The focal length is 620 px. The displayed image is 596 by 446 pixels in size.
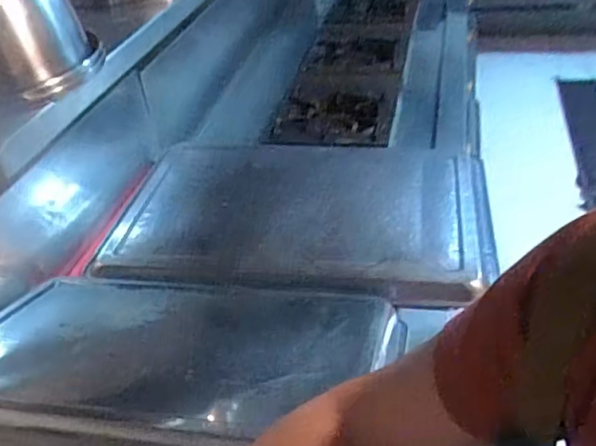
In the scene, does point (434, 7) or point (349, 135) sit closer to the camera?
point (349, 135)

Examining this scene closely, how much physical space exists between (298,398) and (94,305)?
1.072 feet

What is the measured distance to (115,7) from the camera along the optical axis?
1042 mm

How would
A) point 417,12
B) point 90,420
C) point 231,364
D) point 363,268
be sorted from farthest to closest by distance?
point 417,12, point 363,268, point 231,364, point 90,420

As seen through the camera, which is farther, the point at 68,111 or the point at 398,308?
the point at 68,111

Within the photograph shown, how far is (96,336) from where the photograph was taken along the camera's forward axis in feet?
2.811

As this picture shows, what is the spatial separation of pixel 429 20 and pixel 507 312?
1.847 meters

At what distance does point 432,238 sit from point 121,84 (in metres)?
0.701

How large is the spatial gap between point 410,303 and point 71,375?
1.593ft

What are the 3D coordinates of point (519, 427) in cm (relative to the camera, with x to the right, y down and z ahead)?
(13.3, 12.3, 37.2)

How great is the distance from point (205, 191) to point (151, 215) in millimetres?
111

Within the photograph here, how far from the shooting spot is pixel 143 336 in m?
0.858

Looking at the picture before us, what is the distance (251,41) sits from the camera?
1757 mm

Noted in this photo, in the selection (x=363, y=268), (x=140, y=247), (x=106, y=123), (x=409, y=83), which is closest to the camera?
(x=363, y=268)

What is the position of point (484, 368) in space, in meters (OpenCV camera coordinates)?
(0.111, 0.087, 0.370)

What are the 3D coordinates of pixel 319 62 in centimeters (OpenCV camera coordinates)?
(5.6, -42.9, 165.5)

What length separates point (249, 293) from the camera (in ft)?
3.041

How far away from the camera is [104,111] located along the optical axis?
4.217 feet

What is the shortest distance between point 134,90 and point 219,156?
9.74 inches

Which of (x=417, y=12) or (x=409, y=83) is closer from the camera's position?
(x=409, y=83)

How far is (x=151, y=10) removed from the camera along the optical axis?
1103 millimetres

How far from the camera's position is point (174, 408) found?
82.7cm

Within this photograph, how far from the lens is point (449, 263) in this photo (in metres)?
0.973
